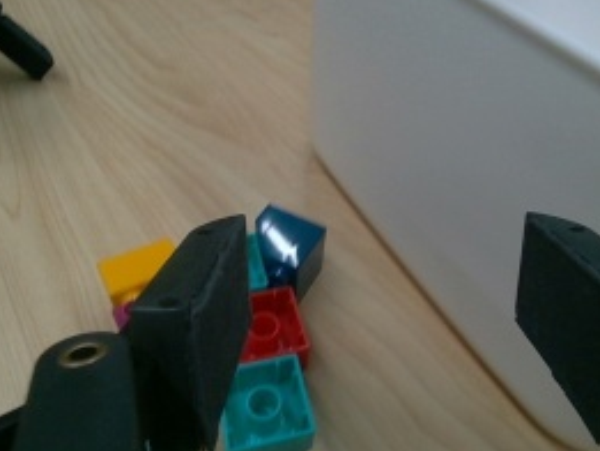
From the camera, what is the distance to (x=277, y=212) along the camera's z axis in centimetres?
23.9

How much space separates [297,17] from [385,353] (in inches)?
13.23

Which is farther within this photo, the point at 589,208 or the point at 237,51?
the point at 237,51

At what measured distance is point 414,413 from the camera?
0.209 meters

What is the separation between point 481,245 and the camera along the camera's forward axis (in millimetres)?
185

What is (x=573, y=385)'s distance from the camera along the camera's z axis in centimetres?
7.6

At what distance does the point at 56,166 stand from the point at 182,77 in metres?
0.117

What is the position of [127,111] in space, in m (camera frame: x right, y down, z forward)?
(-0.113, -0.076, 0.341)

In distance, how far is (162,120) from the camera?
0.336 m

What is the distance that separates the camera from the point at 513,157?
153 millimetres

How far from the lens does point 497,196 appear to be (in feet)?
0.550

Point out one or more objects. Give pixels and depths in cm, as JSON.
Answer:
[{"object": "yellow brick", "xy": [134, 270], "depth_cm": 21.5}, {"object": "teal brick", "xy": [270, 408], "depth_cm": 19.5}, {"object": "dark blue brick", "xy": [290, 242], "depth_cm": 22.9}, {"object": "red brick", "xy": [274, 325], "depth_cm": 21.2}]

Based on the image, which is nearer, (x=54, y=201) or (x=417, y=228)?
(x=417, y=228)

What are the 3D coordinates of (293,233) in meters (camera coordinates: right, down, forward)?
(-0.002, 0.004, 0.232)

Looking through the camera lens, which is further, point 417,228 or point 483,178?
point 417,228

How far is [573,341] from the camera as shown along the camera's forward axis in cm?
7.6

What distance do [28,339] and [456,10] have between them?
215mm

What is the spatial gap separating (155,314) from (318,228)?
6.65 inches
